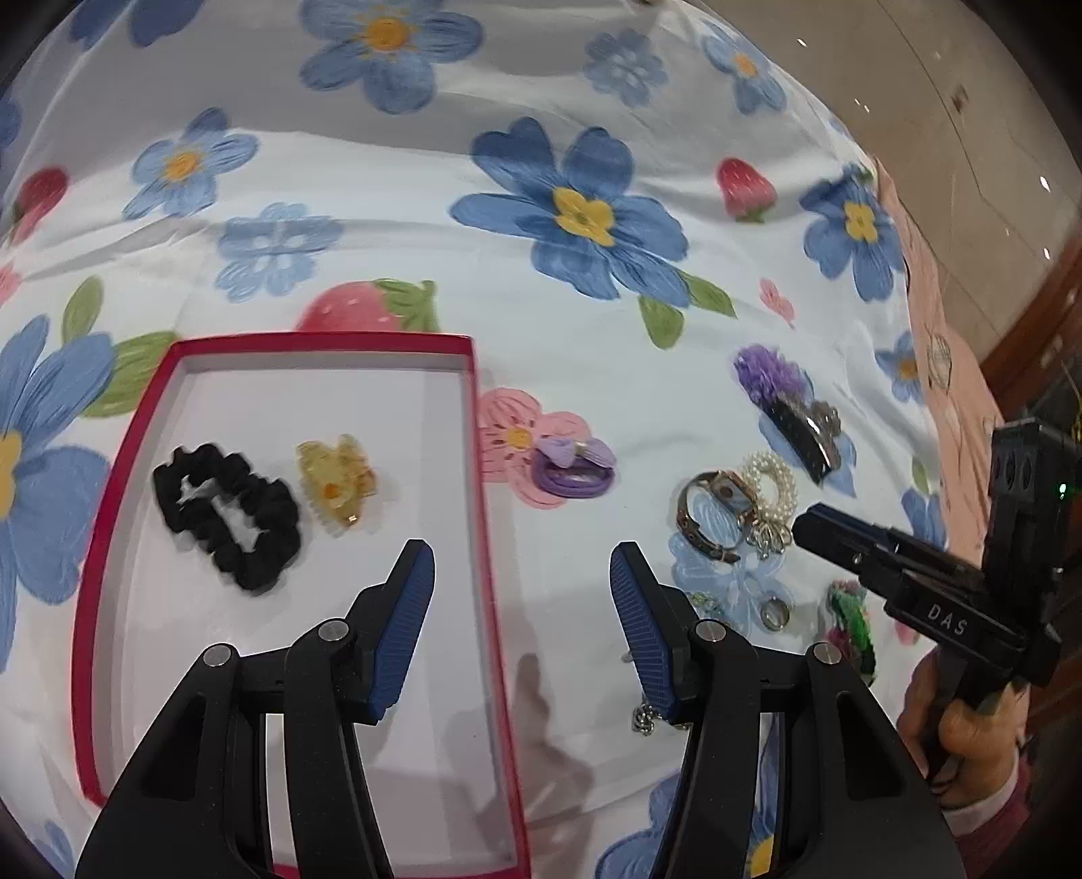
If the purple hair clip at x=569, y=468 is dragged toward the black scrunchie, which side of the purple hair clip trails, left or right? Answer: right
Does nudging the black scrunchie on its left side, as the camera sees it, move it farther or closer, relative to the purple hair clip? Answer: closer
